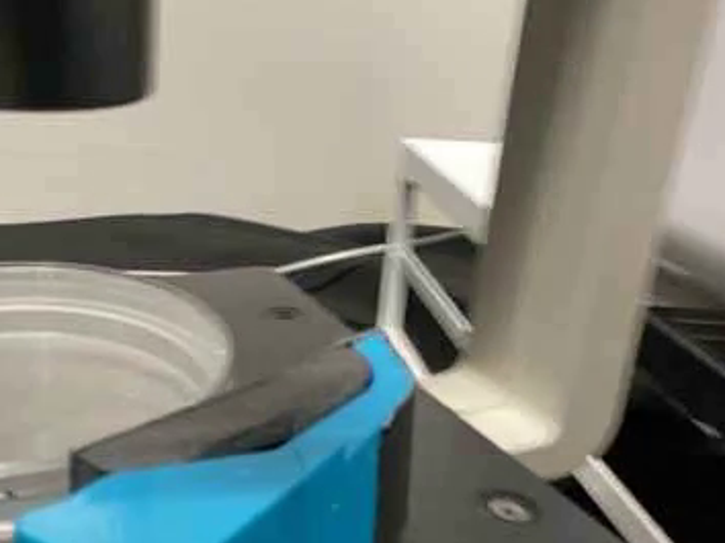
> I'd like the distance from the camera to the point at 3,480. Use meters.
0.146
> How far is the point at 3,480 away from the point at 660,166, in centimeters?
14.8
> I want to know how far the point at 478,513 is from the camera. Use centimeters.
17.7
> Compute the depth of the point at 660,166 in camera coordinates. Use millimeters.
207
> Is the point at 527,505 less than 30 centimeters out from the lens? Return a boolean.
True
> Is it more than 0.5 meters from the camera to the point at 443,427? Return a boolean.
False
